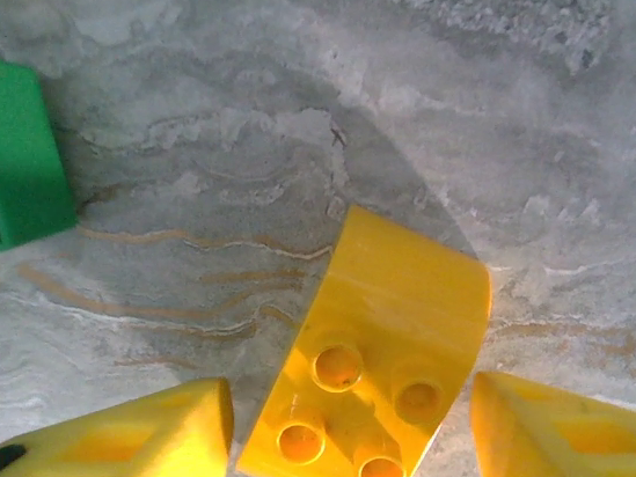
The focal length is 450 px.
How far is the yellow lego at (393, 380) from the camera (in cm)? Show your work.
True span ≈ 3.1 cm
Edges: (296, 338), (451, 406)
Span in pixels = √((451 − 296)² + (406 − 338)²) = 169 px
Distance from the camera = focal length × true span ÷ span in pixels = 450 × 3.1 ÷ 169 = 8.3 cm
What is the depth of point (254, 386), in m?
0.103
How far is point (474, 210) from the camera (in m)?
0.096
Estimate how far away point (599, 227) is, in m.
0.096
